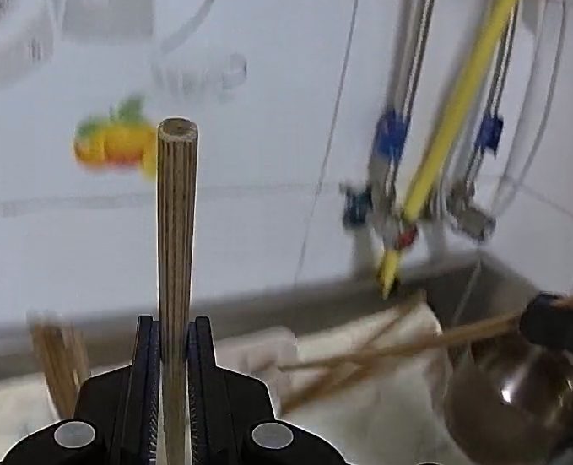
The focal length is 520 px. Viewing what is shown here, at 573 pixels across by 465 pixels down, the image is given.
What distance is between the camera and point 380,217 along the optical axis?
498 mm

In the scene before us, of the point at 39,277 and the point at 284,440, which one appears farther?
the point at 39,277

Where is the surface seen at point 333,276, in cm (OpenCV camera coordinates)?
(5.3, 4.8, 57.0)

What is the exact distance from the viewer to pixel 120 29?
1.059ft

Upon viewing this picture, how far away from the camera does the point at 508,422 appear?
0.460 metres

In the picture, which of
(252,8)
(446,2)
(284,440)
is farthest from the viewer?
(446,2)

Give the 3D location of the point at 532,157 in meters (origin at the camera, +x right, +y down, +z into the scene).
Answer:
(0.309, -0.086, 0.590)

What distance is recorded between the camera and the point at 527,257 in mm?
659

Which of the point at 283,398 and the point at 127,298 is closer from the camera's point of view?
the point at 283,398

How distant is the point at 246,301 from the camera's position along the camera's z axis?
1.646 feet

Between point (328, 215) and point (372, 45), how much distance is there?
17.1 cm

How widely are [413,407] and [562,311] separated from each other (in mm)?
409

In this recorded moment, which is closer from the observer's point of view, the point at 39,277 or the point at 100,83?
the point at 100,83

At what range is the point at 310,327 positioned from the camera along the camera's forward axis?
1.800 feet

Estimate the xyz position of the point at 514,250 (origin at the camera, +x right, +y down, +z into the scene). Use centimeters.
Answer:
(32.1, 2.8, 67.7)

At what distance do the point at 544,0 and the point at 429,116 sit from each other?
25.7 cm

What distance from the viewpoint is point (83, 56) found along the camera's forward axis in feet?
1.041

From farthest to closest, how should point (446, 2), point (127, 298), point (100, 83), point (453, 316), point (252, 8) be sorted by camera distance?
point (453, 316) → point (446, 2) → point (127, 298) → point (252, 8) → point (100, 83)

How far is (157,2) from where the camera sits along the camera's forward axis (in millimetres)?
327

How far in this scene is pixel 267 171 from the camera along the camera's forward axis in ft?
1.482

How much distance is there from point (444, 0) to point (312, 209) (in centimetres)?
25.1

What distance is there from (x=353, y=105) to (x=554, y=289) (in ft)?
1.275

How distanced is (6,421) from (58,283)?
0.129 m
